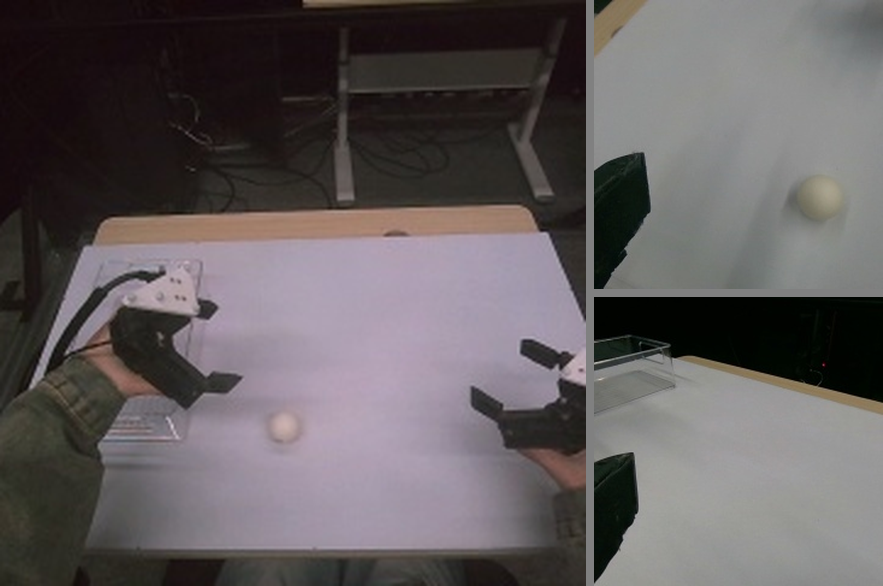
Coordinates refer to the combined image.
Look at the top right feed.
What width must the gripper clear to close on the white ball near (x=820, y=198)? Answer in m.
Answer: Just about 0.038 m.
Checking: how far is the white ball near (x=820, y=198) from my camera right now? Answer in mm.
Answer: It's 223 mm away.
